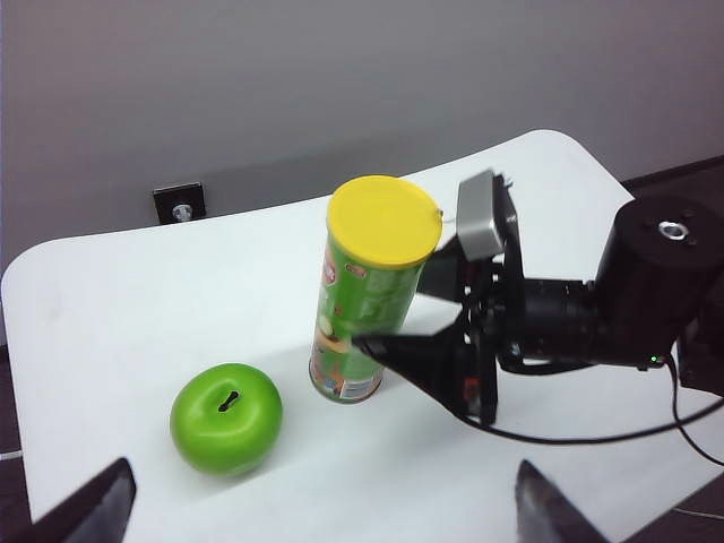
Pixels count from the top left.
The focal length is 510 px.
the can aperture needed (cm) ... 6
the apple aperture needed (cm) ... 8
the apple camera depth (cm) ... 37
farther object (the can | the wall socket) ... wall socket
